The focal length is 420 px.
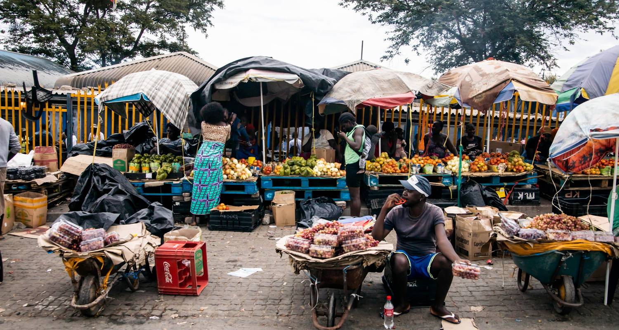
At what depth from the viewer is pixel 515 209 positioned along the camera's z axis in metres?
8.95

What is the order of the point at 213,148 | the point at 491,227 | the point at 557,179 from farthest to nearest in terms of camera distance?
the point at 557,179 > the point at 213,148 > the point at 491,227

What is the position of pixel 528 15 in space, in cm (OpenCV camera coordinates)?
(985, -670, 1873)

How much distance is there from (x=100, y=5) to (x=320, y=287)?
24.4 meters

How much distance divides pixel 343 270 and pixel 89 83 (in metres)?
15.3

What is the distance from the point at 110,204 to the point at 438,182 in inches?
254

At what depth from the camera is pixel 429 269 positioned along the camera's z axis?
14.1ft

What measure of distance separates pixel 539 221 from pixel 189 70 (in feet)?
49.4

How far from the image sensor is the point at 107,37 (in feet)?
73.2

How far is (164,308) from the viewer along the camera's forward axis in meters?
4.63

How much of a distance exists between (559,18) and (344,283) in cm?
1970

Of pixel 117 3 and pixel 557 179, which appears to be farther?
pixel 117 3

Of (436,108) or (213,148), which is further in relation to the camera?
(436,108)

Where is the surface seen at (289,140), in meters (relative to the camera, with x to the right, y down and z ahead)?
(-0.53, -0.67, 11.35)

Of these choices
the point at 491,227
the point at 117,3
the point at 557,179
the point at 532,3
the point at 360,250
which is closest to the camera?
the point at 360,250

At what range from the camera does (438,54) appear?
834 inches

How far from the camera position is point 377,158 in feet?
30.1

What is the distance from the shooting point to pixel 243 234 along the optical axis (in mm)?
7691

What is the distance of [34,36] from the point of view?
922 inches

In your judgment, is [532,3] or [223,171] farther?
[532,3]

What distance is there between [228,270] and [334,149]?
520cm

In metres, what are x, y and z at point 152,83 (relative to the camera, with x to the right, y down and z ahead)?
(-3.14, -1.62, 8.35)

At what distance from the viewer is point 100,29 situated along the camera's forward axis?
2214 centimetres
